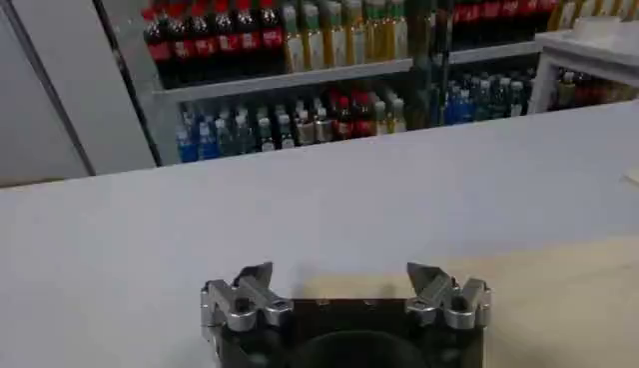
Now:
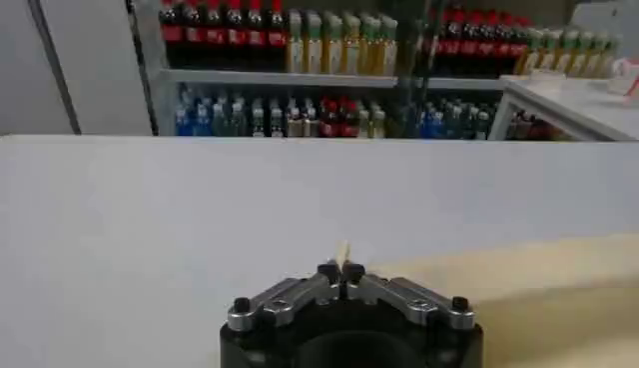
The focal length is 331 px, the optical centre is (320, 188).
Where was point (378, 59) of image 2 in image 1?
[388, 41]
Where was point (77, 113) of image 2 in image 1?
[88, 155]
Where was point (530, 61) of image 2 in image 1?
[566, 13]
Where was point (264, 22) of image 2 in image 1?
[255, 22]
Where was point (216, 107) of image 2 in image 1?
[218, 123]
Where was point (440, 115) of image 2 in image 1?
[466, 93]
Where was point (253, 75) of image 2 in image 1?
[252, 82]
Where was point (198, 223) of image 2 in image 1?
[164, 296]
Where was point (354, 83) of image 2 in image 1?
[365, 72]
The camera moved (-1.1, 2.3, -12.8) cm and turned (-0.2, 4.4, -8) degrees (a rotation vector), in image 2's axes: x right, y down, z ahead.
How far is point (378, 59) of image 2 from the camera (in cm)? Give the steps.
Match in image 1: (388, 41)
Lens distortion: small
Corrected for the turn = (388, 41) rotated by (0.2, -4.4, 8) degrees = (382, 51)
Shift in y = 51 - 59 = -8 px, too small to triangulate
Depth by eye ≈ 126.2 cm
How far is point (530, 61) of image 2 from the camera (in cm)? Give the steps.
Match in image 1: (566, 13)
Lens distortion: small
Corrected for the turn = (566, 13) rotated by (0.2, -4.4, 8) degrees = (549, 53)
Shift in x = 549 - 530 = 19 px
Pixels from centre = 549 - 320 = 229 px
Depth = (focal length · move right - pixels from centre · move ahead) / shift = (331 · (-1.1) - 229 · (-12.8)) / 19 = (-364.1 - (-2931.2)) / 19 = 2567.1 / 19 = 135.1 cm
